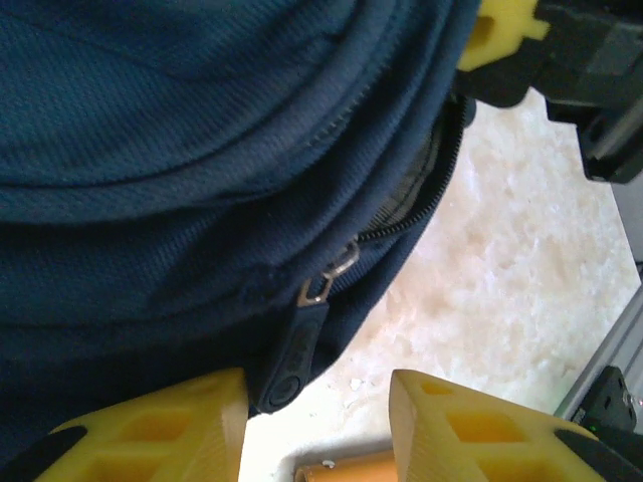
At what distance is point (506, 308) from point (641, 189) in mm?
344

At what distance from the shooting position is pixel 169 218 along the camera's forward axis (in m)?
0.067

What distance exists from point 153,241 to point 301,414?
17.2 cm

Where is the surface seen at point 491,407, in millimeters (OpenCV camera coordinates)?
(32, 30, 72)

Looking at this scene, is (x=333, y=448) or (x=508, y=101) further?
(x=333, y=448)

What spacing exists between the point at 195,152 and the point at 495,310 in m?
0.308

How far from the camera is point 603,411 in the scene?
0.373m

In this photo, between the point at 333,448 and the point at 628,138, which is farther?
the point at 333,448

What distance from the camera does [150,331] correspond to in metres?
0.072

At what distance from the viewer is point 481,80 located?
87 mm

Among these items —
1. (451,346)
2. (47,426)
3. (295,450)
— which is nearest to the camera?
(47,426)

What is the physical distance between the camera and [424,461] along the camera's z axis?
0.218 ft

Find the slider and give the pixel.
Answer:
(342, 263)

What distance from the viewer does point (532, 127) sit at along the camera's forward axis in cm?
37.7

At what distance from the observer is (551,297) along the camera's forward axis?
36.0 cm

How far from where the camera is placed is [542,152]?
381mm

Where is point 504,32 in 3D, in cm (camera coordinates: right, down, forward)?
(3.8, -4.2, 7.8)

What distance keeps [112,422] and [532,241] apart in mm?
370
